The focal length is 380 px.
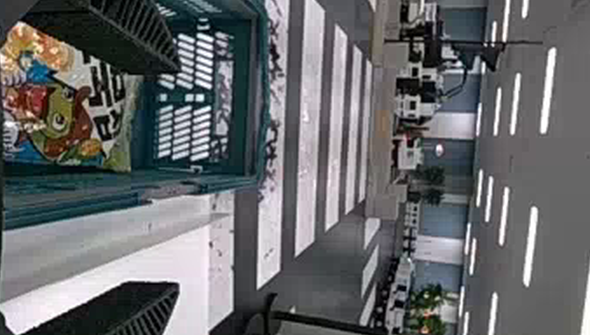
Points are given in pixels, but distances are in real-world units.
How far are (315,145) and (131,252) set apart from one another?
3.21 metres

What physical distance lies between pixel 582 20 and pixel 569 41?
1.242ft

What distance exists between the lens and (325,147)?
397.8 cm

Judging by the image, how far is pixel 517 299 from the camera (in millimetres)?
6089

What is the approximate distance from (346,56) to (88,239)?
444.9cm

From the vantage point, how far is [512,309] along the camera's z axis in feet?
20.81

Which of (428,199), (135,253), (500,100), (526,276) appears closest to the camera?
(135,253)

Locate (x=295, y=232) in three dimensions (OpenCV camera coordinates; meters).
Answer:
(0.013, 0.574, 3.309)

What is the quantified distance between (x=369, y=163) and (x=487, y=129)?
6.44 metres

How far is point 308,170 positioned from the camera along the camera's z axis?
3496 mm

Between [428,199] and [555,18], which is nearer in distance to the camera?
[555,18]

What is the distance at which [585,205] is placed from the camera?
3795 millimetres

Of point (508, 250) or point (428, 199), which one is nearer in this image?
point (508, 250)

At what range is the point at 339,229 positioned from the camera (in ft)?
15.88

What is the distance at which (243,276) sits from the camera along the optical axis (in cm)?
242.2

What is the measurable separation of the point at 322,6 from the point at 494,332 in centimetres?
734.3

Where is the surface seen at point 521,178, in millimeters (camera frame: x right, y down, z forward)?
(4137, 206, 6638)

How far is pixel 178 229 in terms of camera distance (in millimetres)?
541

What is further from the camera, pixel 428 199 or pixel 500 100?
pixel 428 199

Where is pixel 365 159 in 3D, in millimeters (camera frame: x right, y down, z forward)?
(1191, -130, 6295)

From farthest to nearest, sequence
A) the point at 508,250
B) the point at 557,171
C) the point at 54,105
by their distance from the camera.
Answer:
the point at 508,250 → the point at 557,171 → the point at 54,105

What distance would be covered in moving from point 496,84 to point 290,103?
9283 millimetres

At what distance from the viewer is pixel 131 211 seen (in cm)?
48.2
